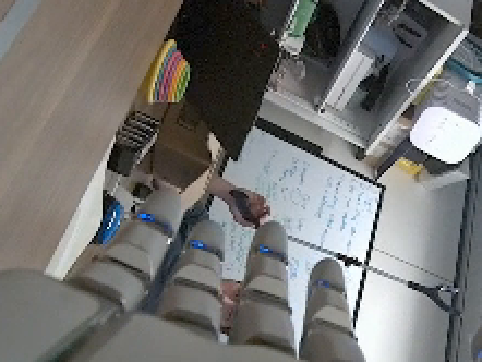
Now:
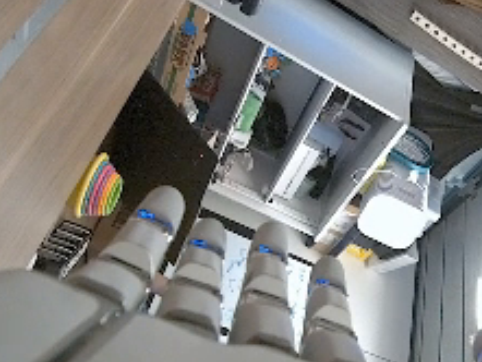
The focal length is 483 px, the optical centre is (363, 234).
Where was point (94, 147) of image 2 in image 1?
[162, 33]
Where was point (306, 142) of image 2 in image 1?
[360, 49]
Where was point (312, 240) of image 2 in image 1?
[363, 153]
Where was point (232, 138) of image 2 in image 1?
[285, 44]
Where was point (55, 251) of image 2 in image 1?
[128, 138]
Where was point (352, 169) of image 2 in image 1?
[406, 78]
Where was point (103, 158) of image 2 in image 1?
[171, 44]
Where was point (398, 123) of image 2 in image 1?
[457, 27]
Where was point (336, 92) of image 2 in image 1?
out of view
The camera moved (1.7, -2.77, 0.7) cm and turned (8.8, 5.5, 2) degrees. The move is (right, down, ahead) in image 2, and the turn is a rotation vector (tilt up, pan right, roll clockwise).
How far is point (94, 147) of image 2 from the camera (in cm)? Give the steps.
Same point in image 1: (162, 33)
Lens distortion: small, but non-square pixels can throw off triangulation
Estimated depth ≈ 54.6 cm
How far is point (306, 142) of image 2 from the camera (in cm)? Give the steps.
Same point in image 1: (360, 49)
Lens distortion: small, but non-square pixels can throw off triangulation
Estimated depth ≈ 232.9 cm
